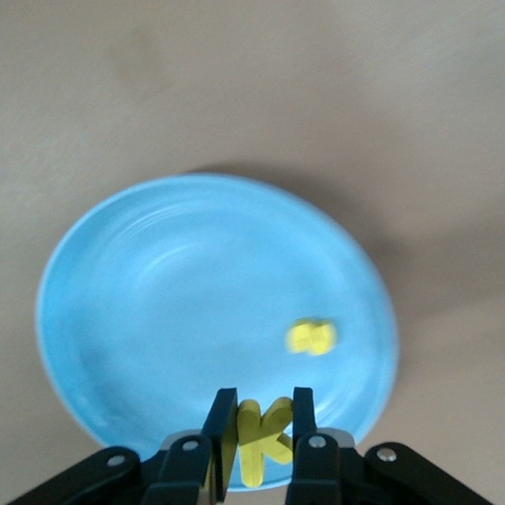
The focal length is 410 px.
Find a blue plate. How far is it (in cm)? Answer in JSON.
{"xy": [161, 305], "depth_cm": 23.7}
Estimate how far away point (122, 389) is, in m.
0.253
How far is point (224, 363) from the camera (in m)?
0.247
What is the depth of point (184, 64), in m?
0.198
